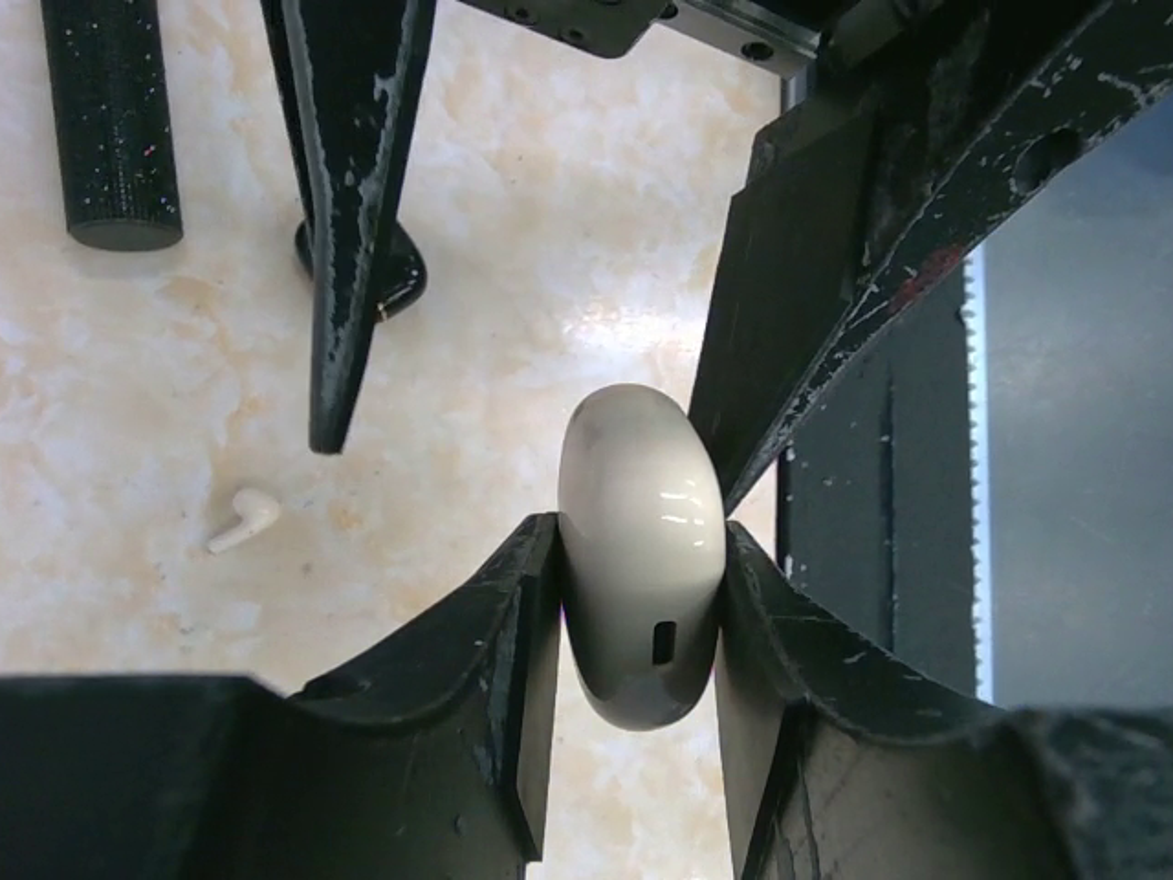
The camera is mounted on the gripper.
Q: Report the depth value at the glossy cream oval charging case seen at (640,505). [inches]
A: 4.3 in
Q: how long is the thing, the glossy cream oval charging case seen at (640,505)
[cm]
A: 5.3 cm
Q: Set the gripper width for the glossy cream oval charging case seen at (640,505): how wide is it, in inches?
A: 0.9 in
